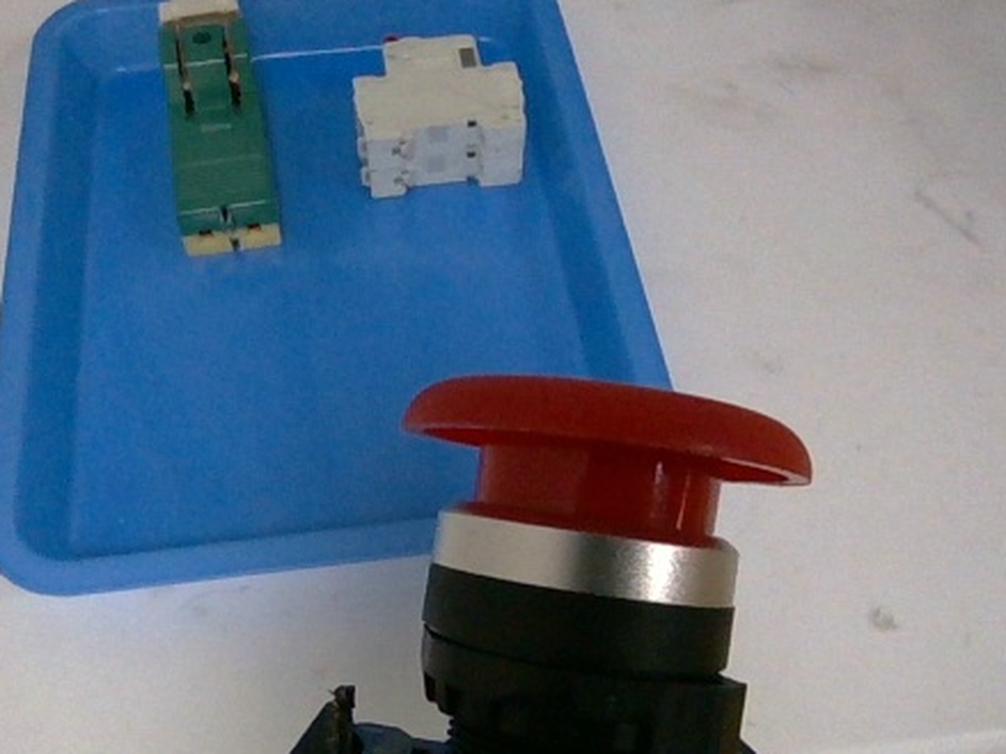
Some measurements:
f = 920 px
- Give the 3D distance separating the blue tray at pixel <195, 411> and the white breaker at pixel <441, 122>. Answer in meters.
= 0.168
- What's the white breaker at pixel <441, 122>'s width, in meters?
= 0.074
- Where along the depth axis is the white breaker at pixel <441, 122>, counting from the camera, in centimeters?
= 40.6
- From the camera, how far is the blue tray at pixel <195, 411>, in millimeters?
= 384
